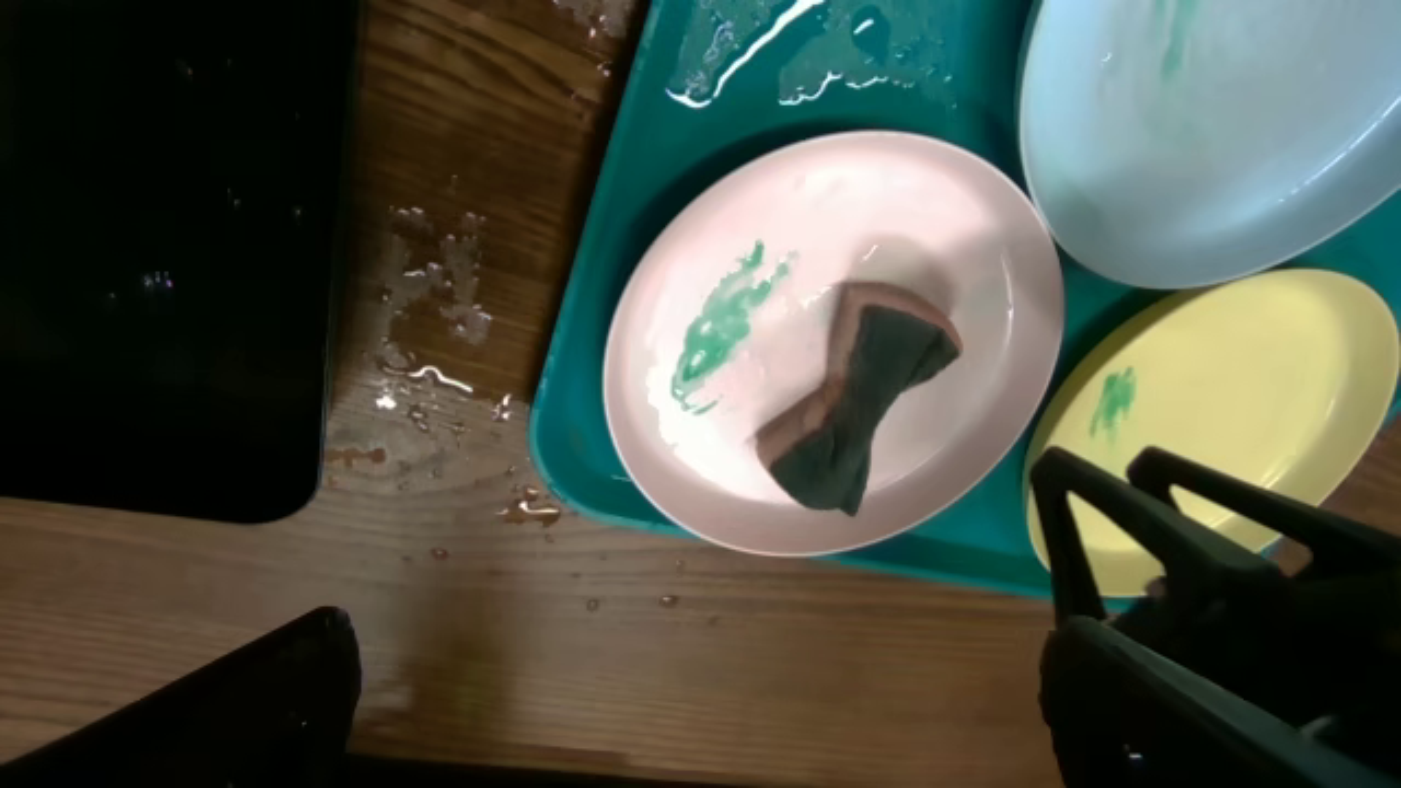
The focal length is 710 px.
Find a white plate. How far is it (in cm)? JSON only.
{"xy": [878, 206], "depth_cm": 26.7}
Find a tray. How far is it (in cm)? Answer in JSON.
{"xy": [927, 77], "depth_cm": 24.9}
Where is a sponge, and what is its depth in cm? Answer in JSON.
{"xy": [892, 346], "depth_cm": 27.0}
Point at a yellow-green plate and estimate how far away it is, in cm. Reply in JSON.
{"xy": [1242, 375], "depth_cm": 34.2}
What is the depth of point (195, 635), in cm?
31.9
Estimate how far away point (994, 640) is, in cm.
42.0
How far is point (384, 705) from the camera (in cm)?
36.2
